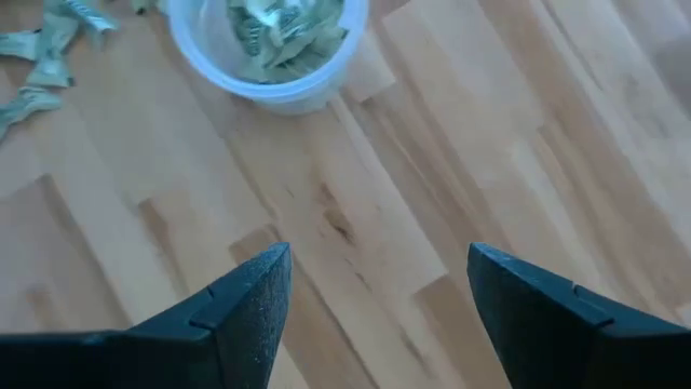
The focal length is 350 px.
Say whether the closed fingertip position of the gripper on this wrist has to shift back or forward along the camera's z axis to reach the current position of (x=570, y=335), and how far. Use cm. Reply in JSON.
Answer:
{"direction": "back", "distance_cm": 4.5}

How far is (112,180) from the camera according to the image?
0.267 m

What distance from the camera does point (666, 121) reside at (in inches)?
10.66

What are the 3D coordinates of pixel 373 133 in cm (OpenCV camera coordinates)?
(1.7, -4.7, 27.0)

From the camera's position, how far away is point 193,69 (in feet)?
0.894

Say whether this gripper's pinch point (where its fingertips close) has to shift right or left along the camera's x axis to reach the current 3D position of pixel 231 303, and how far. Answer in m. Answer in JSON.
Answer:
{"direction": "left", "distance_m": 0.034}

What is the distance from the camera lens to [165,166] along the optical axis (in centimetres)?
26.7

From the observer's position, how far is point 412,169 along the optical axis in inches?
10.55

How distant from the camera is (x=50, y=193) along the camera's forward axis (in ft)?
0.872

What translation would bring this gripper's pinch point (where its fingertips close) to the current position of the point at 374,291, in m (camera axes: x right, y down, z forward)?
(0.007, 0.053, 0.153)

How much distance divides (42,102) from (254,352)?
0.305 m

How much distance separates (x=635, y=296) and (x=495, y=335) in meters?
0.250

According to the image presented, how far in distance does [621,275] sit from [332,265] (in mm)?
219

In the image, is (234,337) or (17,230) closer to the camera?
(234,337)

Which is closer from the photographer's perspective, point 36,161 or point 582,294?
point 582,294

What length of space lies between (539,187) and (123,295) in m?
0.325

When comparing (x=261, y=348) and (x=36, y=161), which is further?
(x=36, y=161)

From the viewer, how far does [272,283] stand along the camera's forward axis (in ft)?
0.285

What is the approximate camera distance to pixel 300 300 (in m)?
0.261

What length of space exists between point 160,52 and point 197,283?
182mm

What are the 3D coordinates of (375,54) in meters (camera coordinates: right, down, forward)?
(0.019, -0.110, 0.273)

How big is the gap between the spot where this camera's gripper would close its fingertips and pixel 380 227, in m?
0.156

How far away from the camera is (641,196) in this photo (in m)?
0.267

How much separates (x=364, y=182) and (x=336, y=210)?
0.030 m

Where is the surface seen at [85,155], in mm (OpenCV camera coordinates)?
(-204, -31, 268)
